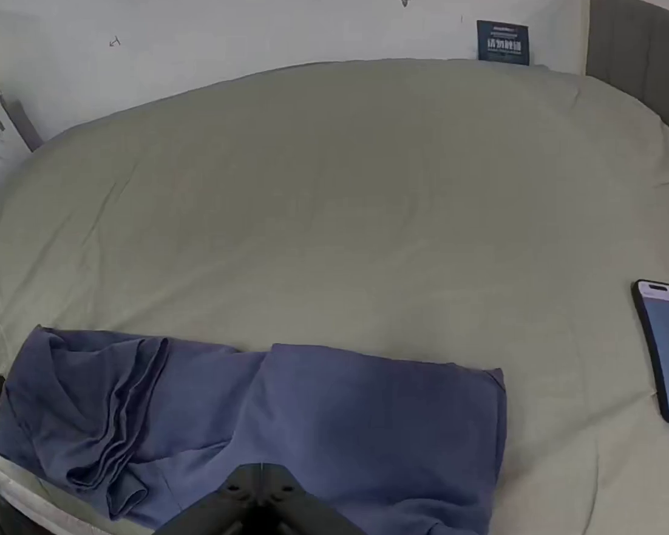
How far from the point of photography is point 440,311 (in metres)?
0.289

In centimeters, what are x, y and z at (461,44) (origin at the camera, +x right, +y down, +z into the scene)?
(43.2, -71.2, 93.2)

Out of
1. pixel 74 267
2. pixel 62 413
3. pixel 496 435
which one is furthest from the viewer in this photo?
pixel 74 267

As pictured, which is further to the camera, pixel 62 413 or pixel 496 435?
pixel 62 413

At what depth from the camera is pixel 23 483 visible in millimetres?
204

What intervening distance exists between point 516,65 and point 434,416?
43.55 inches

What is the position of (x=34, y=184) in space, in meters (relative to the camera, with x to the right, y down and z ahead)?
(-0.803, -0.266, 0.690)

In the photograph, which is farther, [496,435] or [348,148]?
[348,148]

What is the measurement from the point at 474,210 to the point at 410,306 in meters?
0.158

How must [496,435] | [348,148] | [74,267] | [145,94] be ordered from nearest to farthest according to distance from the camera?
[496,435] < [74,267] < [348,148] < [145,94]

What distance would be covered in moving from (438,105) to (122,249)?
23.13 inches

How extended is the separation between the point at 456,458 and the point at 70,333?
1.240ft

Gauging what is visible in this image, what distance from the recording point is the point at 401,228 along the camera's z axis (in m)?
0.362

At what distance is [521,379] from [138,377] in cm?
31.3

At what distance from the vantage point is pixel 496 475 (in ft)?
0.572

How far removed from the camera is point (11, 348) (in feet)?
0.979

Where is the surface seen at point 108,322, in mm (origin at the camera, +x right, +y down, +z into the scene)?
(-239, 54, 310)

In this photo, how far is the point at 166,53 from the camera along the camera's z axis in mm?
974

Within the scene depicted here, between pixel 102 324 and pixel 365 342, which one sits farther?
pixel 102 324

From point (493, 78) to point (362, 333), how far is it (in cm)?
78.8

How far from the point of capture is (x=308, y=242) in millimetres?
360

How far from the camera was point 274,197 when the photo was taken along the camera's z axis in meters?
0.425

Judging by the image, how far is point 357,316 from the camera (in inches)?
11.48
